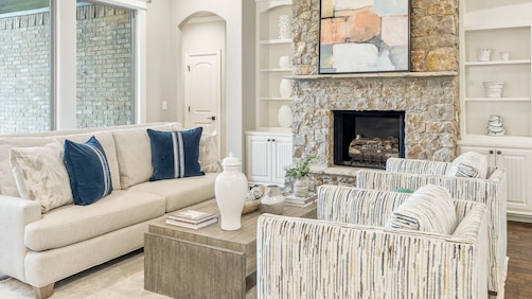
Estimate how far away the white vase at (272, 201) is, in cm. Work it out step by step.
Edges: (272, 185), (272, 214)
True size ≈ 20.9 cm
Size in the image = 214 - 185 = 29 px
Focal length ≈ 450 px
Depth = focal length · true size / size in the image = 450 · 20.9 / 29 = 324.3 cm
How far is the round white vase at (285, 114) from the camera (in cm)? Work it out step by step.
Edges: (284, 104), (285, 127)
True size ≈ 32.1 cm
Size in the image = √((285 - 284)² + (127 - 104)²) = 23 px
Depth = focal length · true size / size in the image = 450 · 32.1 / 23 = 628.0 cm
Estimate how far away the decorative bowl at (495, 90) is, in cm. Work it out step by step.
Edges: (483, 84), (504, 84)
True size ≈ 23.3 cm
Size in the image = 504 - 483 = 21 px
Depth = focal length · true size / size in the image = 450 · 23.3 / 21 = 499.3 cm
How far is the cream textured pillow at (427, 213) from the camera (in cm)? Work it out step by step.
Edges: (389, 221), (457, 221)
True size ≈ 28.6 cm
Size in the image = 457 - 389 = 68 px
Depth = focal length · true size / size in the image = 450 · 28.6 / 68 = 189.3 cm
